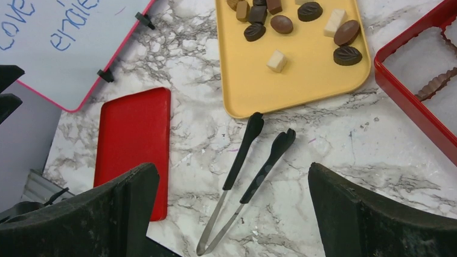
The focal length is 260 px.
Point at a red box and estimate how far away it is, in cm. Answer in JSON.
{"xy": [441, 15], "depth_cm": 28.2}
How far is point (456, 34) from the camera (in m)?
0.292
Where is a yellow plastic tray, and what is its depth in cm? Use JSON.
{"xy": [261, 90], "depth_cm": 41.0}
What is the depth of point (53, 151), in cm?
67.0
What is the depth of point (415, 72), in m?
0.313
